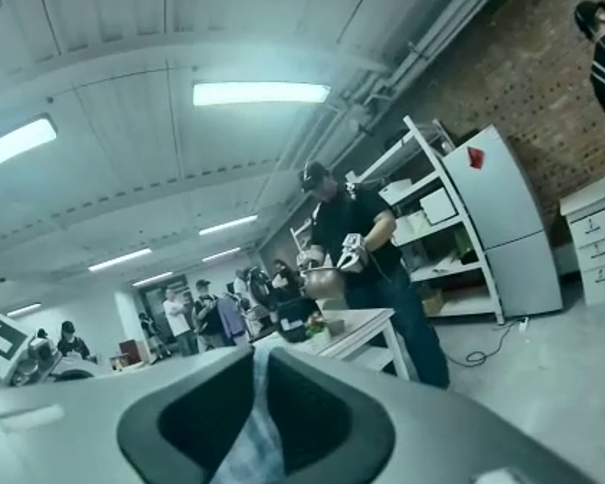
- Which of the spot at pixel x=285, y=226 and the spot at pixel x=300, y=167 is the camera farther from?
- The spot at pixel x=285, y=226.
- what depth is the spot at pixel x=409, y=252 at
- I'd estimate 2.74 m.
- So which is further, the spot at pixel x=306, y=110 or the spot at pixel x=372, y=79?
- It's the spot at pixel x=306, y=110.
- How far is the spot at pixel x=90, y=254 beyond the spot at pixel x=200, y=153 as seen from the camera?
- The spot at pixel x=90, y=254 is 0.59 m farther back.
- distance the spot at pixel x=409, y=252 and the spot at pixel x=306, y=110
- That's roughly 2.20 m.
